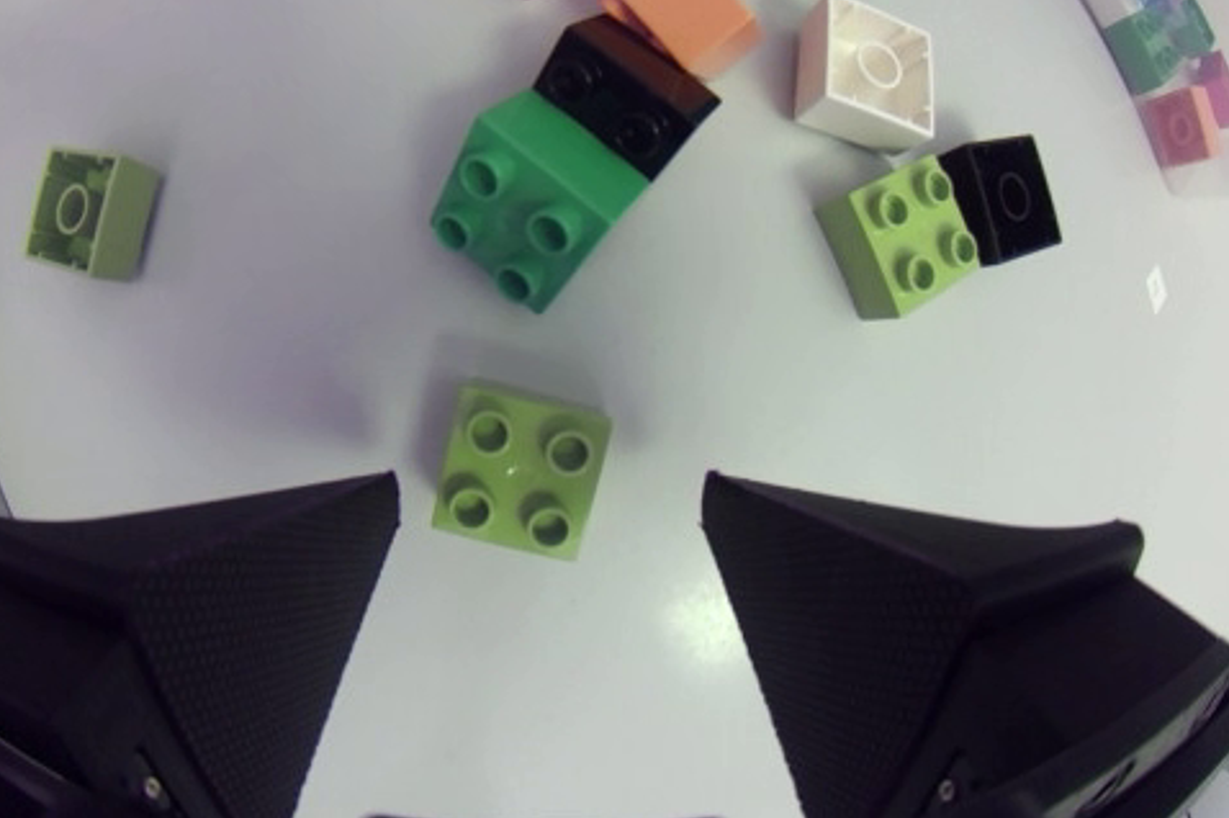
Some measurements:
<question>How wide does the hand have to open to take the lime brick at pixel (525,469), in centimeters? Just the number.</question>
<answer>3.1</answer>
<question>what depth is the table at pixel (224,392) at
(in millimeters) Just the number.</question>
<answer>132</answer>
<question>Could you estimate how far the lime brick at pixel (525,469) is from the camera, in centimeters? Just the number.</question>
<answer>11.6</answer>
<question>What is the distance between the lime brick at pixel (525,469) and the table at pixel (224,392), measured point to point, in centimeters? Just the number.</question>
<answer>8.1</answer>
